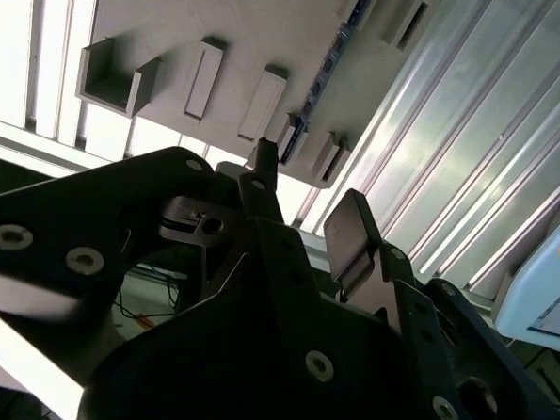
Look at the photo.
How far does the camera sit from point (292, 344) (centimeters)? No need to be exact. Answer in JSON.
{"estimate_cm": 7}
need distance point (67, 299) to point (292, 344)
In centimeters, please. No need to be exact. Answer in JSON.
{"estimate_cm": 4}
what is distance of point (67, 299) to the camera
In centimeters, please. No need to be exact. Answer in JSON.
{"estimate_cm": 6}
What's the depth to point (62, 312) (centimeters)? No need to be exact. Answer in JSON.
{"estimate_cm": 6}
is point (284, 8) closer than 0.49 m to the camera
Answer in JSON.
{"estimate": true}
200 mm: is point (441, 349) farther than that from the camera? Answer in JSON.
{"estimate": false}
